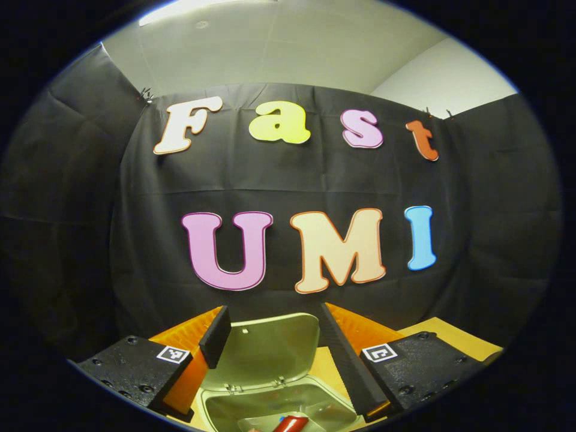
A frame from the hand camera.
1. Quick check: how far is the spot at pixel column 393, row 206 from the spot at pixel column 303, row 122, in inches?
18.3in
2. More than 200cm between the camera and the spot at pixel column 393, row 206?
No
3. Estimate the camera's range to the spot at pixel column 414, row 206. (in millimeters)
627mm
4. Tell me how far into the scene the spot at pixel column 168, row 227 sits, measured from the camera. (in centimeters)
53.3cm
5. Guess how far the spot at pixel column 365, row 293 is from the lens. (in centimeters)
58.2cm
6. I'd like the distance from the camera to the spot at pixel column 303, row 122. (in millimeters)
616mm
